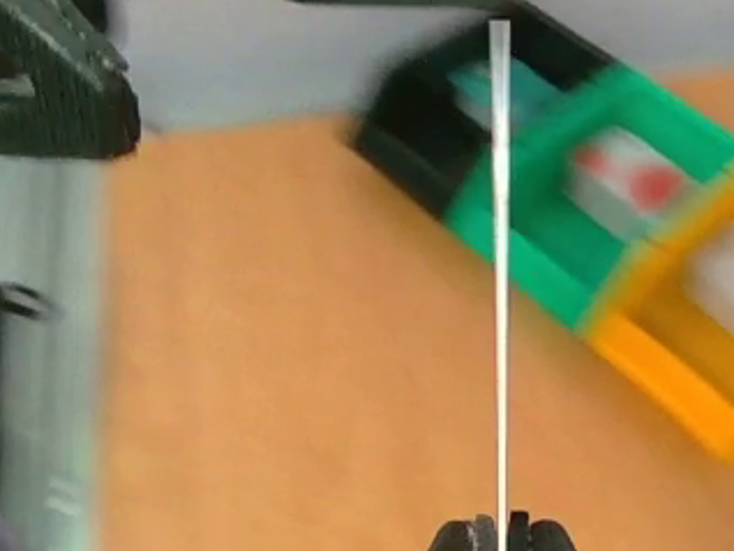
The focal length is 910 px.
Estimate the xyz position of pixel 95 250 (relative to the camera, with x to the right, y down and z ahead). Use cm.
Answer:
(-18.7, -1.8, 66.7)

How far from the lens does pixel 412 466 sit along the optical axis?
0.55 m

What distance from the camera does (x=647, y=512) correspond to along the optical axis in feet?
1.72

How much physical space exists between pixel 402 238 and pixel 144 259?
181mm

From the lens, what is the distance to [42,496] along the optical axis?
0.55 metres

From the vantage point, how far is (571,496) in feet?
1.75

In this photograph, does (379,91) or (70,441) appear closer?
(70,441)

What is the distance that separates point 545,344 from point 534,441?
7.3cm

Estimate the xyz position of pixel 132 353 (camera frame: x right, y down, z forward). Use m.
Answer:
(-0.148, 0.050, 0.613)

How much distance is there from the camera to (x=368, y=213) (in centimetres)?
68.0

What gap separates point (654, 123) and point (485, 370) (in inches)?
8.97

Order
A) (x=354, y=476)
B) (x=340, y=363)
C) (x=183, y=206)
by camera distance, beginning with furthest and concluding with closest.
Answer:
(x=183, y=206) > (x=340, y=363) > (x=354, y=476)

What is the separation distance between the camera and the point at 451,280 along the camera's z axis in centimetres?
63.8

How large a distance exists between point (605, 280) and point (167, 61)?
0.41 m

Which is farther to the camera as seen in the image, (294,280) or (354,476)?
(294,280)

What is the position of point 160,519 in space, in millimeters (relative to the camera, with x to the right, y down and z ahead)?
(-115, 139, 541)

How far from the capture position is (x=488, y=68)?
2.385 ft

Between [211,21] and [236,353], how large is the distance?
296mm

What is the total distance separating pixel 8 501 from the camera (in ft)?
1.81

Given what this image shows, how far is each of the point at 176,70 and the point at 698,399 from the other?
0.51m

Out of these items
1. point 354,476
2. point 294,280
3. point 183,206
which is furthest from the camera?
point 183,206

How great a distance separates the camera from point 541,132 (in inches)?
24.29

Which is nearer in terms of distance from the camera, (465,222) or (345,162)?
(465,222)
